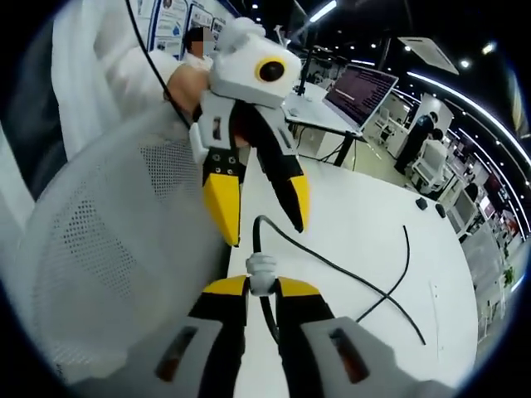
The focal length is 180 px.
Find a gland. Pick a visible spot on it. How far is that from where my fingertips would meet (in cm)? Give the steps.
Where the fingertips would meet: at (270, 280), depth ≈ 12.5 cm
Gland: at (261, 269), depth ≈ 11.9 cm
Forward = object depth - fingertip depth = 11.9 - 12.5 = -0.6 cm
Right of the fingertips ≈ -0.6 cm
Down from the fingertips ≈ -1.2 cm
Total distance = √(forward² + right² + down²) = √((-0.6)² + (-0.6)² + (-1.2)²) = 1.5 cm
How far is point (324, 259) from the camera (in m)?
0.319
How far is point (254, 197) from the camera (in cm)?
40.2
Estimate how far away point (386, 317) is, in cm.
23.8
